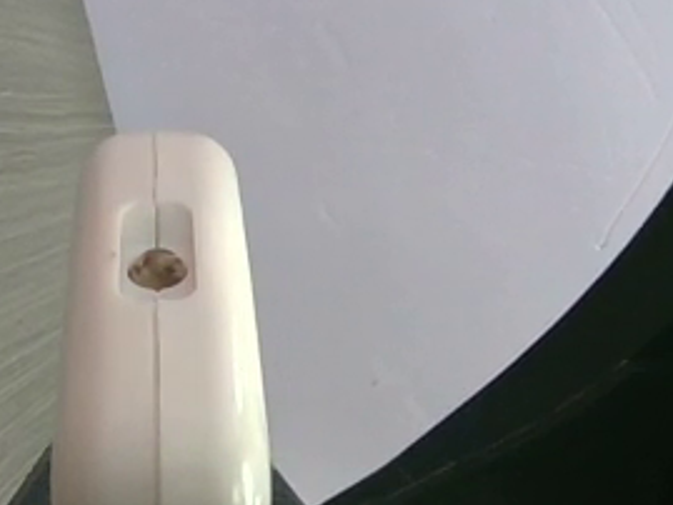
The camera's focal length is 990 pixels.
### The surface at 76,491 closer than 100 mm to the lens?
yep

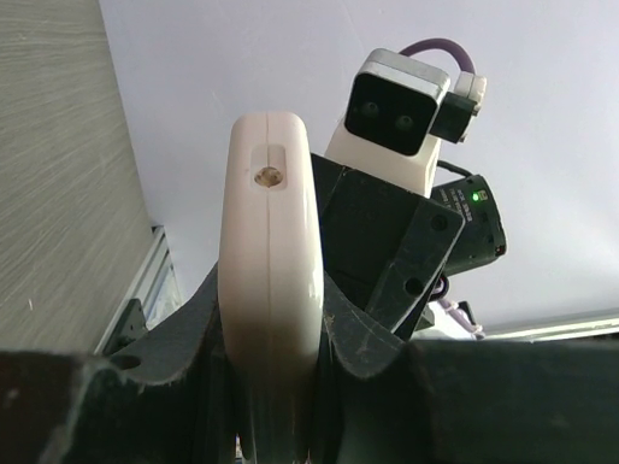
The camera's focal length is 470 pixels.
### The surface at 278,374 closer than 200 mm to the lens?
yep

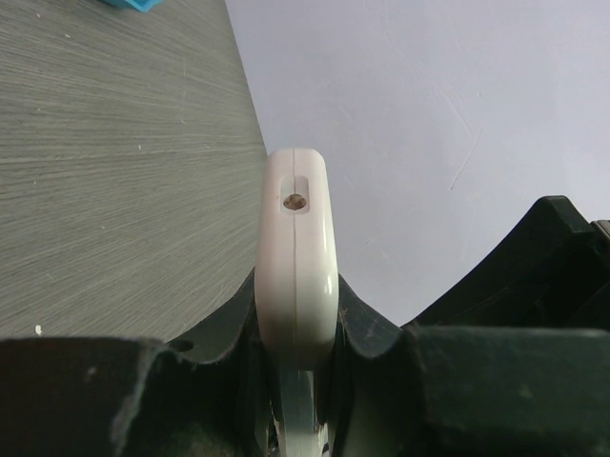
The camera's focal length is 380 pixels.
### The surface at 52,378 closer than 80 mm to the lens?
yep

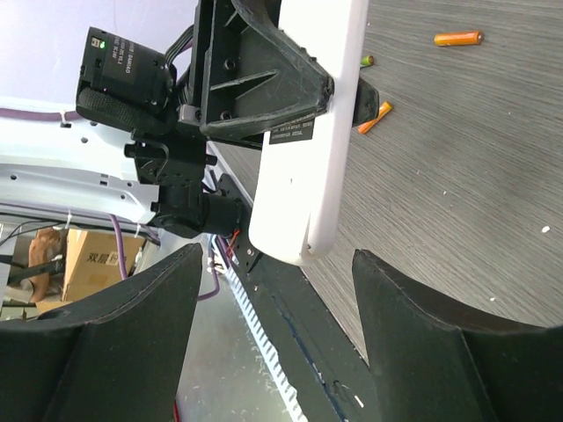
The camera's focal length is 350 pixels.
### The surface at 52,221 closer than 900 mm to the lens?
yep

